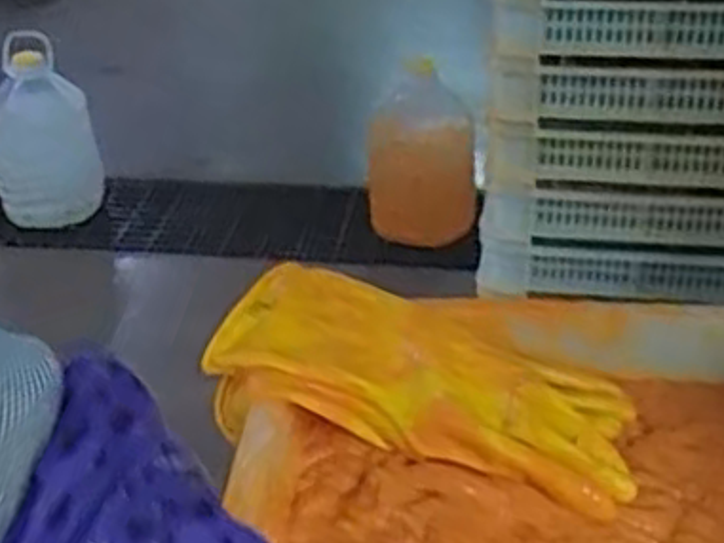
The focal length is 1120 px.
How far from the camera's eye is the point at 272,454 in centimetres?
74.6

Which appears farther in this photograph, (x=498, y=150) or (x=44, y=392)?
(x=498, y=150)

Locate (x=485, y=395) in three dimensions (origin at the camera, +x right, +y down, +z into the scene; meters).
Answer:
(0.086, 0.086, 0.777)

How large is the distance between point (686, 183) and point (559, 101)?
16.6 cm

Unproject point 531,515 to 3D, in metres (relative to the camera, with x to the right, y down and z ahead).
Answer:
(0.109, 0.158, 0.723)

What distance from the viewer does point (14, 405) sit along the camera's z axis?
0.381 meters

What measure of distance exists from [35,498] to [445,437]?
1.413 feet

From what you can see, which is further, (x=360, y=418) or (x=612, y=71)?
(x=612, y=71)

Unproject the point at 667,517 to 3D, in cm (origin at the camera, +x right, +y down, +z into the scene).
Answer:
(19.6, 15.8, 72.1)

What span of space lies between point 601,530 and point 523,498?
5.4cm

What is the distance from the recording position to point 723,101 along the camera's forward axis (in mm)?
1238

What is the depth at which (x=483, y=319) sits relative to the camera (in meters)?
0.880

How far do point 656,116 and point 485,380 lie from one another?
0.573m

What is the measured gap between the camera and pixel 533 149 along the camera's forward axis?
48.52 inches

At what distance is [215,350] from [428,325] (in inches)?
6.45

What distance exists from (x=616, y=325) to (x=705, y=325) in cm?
7.1

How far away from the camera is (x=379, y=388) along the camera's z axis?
31.54 inches

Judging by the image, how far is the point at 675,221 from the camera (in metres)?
1.233

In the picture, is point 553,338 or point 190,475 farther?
point 553,338

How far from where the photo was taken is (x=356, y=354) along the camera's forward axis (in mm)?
854

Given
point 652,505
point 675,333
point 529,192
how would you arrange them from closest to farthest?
point 652,505 → point 675,333 → point 529,192

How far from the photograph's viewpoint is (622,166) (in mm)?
1229

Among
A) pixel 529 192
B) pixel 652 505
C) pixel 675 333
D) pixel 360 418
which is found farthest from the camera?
pixel 529 192
